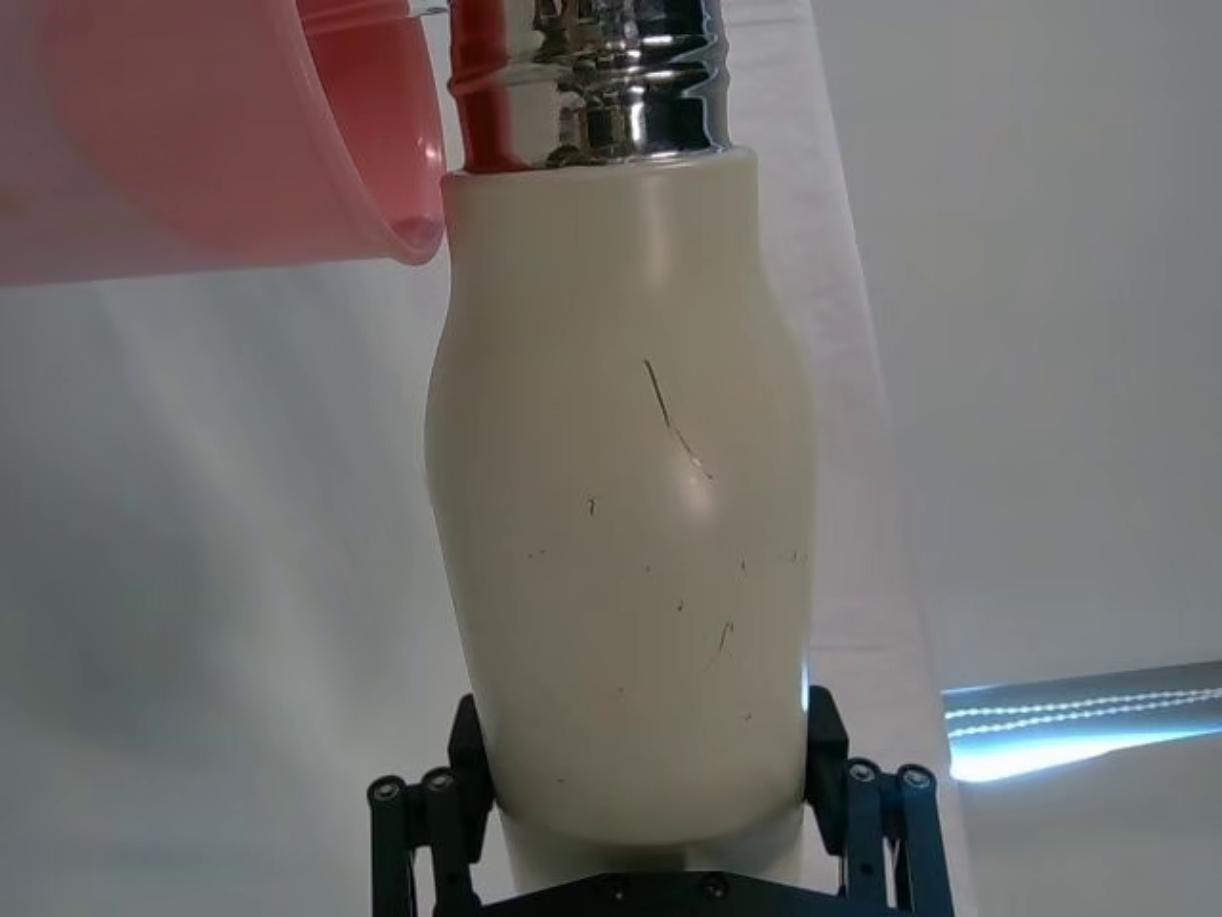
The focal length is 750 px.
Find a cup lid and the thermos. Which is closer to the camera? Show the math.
Cup lid: at (231, 134), depth ≈ 8.7 cm
Thermos: at (621, 518), depth ≈ 10.9 cm
Comparison: 8.7 < 10.9
Closer to the camera: cup lid
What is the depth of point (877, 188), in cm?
67.7
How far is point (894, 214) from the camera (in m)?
0.679
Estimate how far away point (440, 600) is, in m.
0.371
